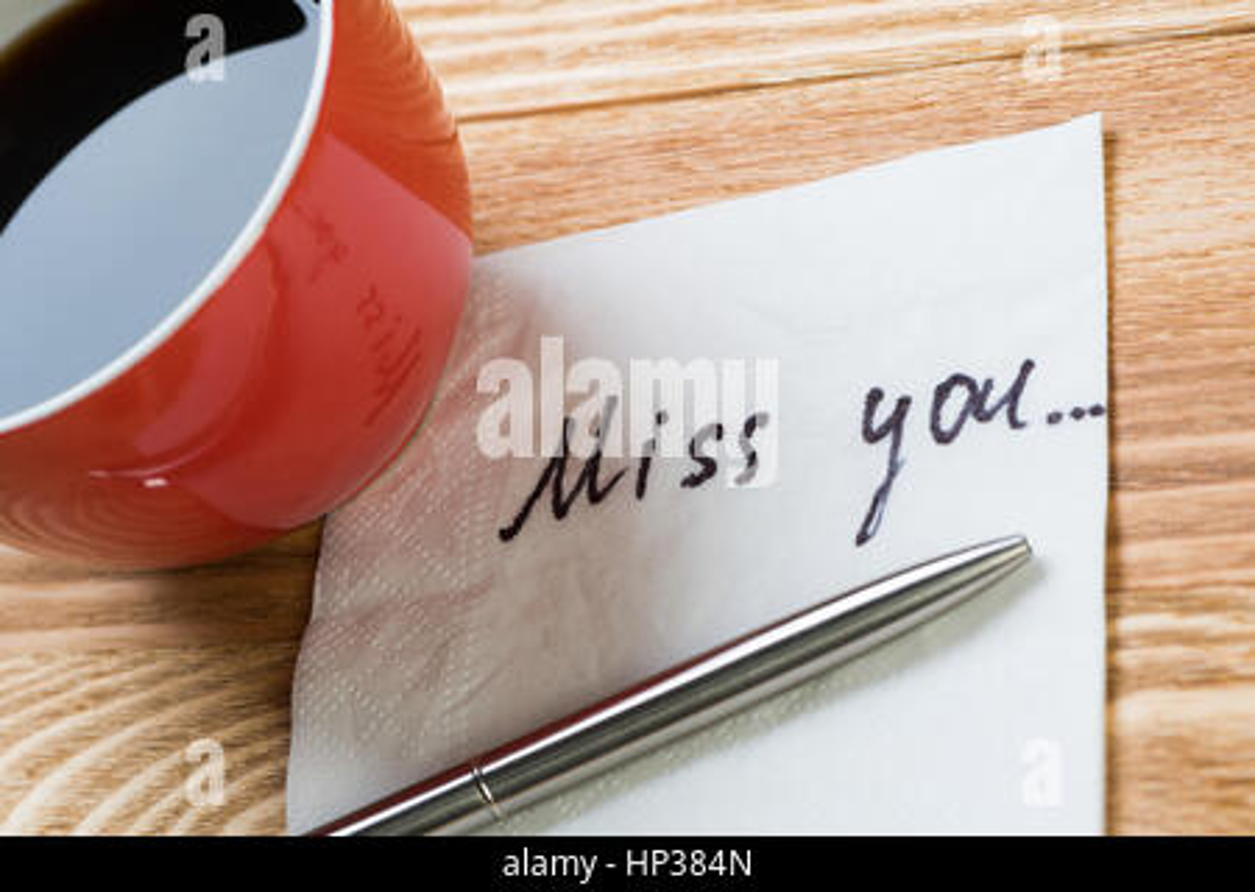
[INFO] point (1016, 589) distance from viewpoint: 240mm
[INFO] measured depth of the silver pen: 244mm
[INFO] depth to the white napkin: 254mm
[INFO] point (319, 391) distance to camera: 233mm
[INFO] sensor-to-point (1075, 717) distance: 233mm
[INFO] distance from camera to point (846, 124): 274mm
